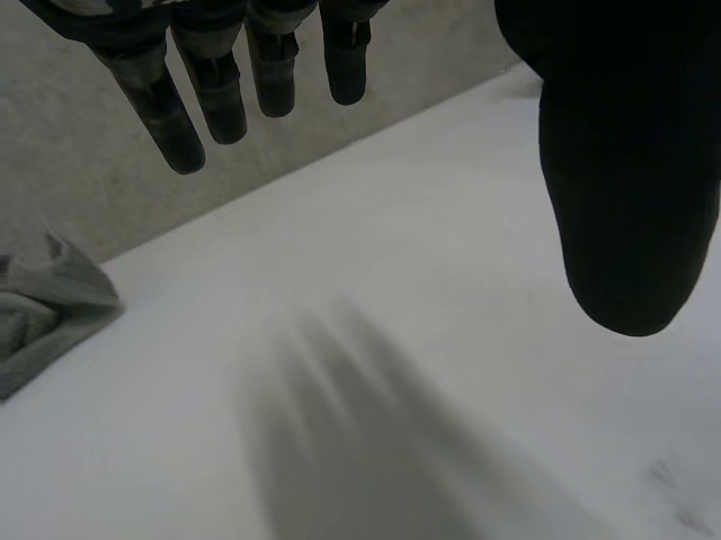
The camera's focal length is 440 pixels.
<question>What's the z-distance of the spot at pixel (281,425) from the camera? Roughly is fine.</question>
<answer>The depth of the spot at pixel (281,425) is 236 mm.</answer>
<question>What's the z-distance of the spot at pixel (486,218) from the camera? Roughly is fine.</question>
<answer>The depth of the spot at pixel (486,218) is 354 mm.</answer>
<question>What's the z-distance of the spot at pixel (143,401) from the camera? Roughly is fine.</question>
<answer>The depth of the spot at pixel (143,401) is 298 mm.</answer>
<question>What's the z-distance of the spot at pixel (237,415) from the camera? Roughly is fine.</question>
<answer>The depth of the spot at pixel (237,415) is 254 mm.</answer>
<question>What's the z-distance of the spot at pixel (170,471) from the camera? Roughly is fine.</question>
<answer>The depth of the spot at pixel (170,471) is 234 mm.</answer>
